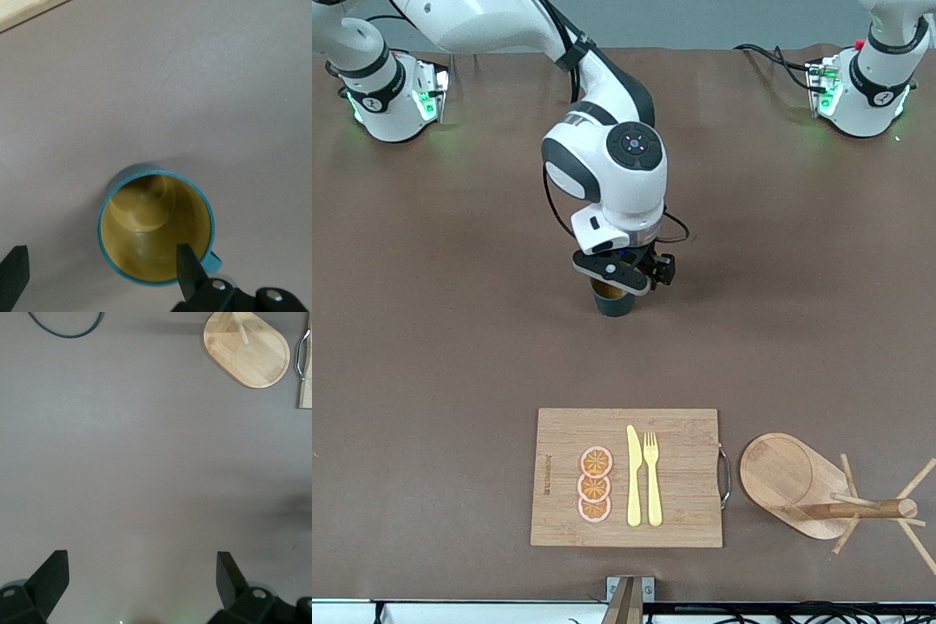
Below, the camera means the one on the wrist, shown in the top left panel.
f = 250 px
lateral correction for the cup near <157, 224>: right
